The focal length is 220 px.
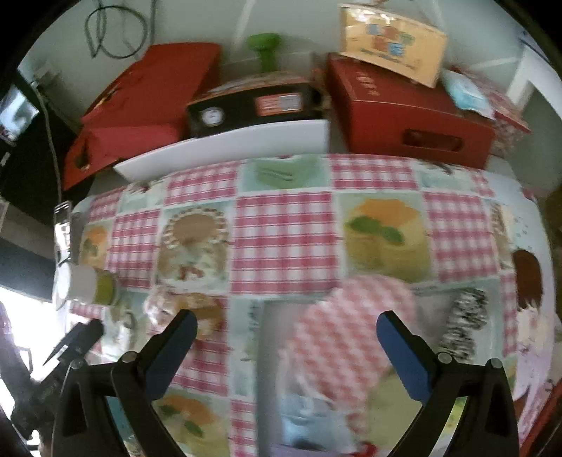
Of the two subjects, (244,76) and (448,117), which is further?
(244,76)

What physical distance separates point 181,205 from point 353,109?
294 millimetres

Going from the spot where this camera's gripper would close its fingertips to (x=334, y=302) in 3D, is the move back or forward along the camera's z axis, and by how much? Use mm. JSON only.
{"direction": "forward", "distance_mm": 59}

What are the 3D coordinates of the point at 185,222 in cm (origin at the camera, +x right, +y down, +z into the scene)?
(-13.5, -3.4, 27.1)

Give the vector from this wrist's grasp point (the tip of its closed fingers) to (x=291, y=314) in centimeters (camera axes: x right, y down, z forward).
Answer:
(0.6, 3.3, 8.8)

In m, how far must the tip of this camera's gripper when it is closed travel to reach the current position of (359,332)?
0.094

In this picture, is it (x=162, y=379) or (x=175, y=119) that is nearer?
(x=162, y=379)

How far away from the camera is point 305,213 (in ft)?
0.826

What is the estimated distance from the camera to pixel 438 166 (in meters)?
0.251

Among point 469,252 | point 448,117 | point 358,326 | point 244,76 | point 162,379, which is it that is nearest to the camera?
point 162,379

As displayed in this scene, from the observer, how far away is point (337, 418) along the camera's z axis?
0.143 metres

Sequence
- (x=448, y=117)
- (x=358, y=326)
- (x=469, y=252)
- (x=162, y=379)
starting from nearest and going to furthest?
(x=162, y=379)
(x=358, y=326)
(x=469, y=252)
(x=448, y=117)

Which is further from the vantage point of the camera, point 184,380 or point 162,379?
point 184,380

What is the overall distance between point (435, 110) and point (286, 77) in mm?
258

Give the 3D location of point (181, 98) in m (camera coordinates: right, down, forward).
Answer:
(-0.165, -0.237, 0.254)

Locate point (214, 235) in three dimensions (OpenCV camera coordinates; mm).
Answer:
(-89, -16, 261)

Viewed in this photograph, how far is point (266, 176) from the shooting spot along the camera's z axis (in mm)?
273

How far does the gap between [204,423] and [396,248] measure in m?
0.316

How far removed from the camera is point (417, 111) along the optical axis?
250 millimetres

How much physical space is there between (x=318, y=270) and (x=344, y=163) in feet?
0.485

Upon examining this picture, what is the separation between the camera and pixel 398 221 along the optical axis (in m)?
0.233

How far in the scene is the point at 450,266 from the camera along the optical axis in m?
0.208

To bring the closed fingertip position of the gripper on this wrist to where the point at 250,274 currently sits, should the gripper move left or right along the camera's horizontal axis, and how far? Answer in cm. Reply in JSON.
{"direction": "left", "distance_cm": 4.0}

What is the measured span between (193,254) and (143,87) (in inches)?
13.11

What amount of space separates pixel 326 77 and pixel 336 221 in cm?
38.5

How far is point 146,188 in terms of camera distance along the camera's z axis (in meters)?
0.303

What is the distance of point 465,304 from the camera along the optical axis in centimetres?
15.9
